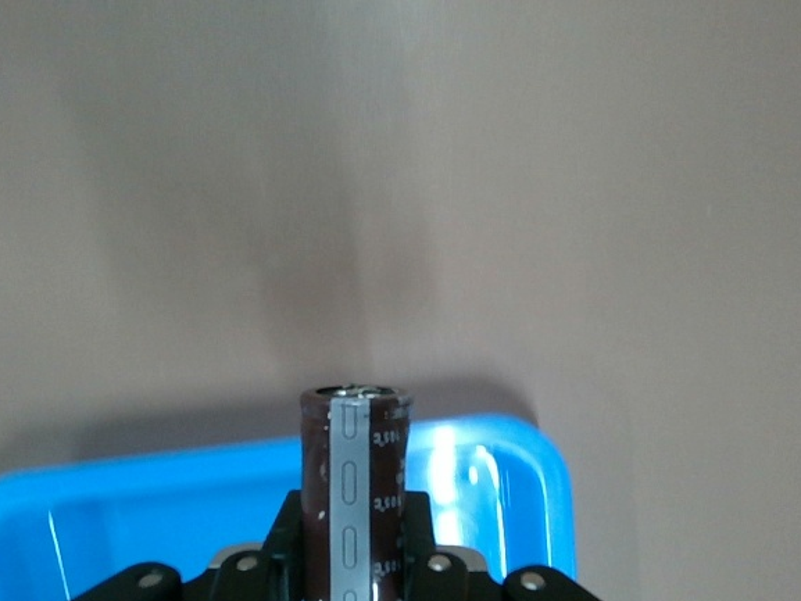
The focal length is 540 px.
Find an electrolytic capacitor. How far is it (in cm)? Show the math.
Location: (353, 512)
Opposite edges: (303, 514), (403, 514)
Size in pixels = 403 - 303 = 100 px
Actual size ≈ 2.5 cm
Depth = focal length * actual size / size in pixels = 540 * 2.5 / 100 = 13.5 cm
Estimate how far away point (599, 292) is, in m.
0.248
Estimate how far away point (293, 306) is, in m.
0.244
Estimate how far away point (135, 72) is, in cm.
22.6
